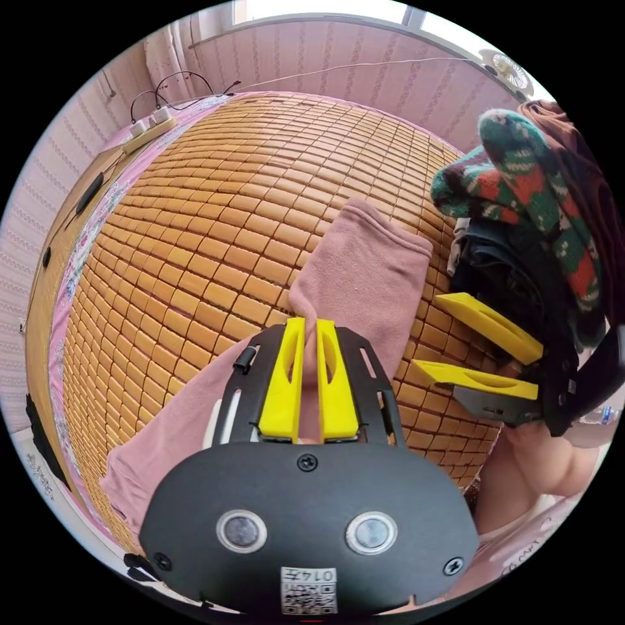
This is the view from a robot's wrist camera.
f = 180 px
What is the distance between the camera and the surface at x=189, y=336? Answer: about 18.9 centimetres
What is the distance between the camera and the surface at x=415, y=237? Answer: about 21.3 centimetres
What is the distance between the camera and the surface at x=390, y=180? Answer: about 24.8 centimetres
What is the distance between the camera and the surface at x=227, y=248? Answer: about 20.8 centimetres
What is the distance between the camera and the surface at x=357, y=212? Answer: about 20.7 centimetres
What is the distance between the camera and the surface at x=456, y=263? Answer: about 21.2 centimetres
